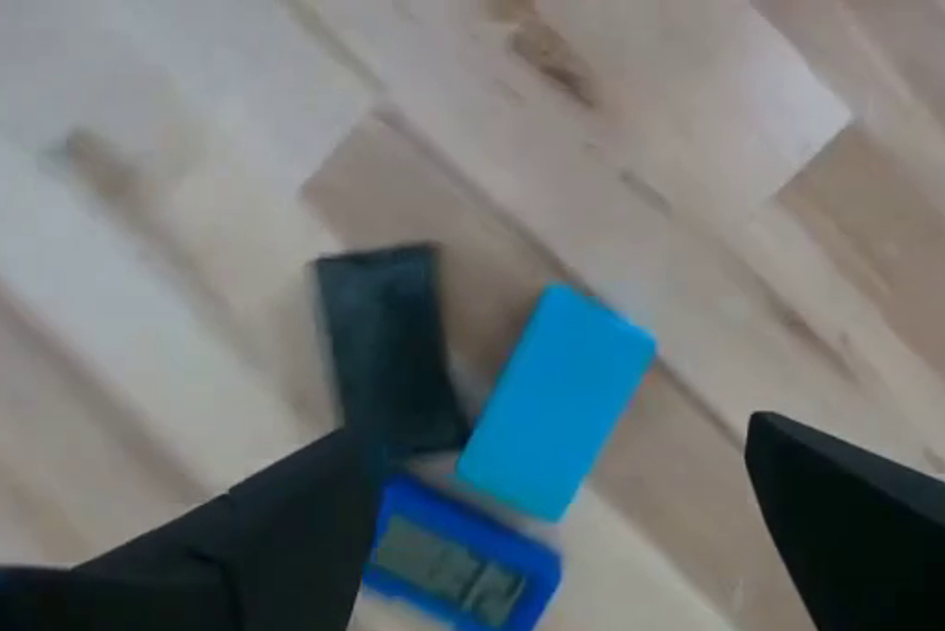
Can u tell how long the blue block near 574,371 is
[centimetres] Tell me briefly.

In real life, the blue block near 574,371 is about 6.3cm long.

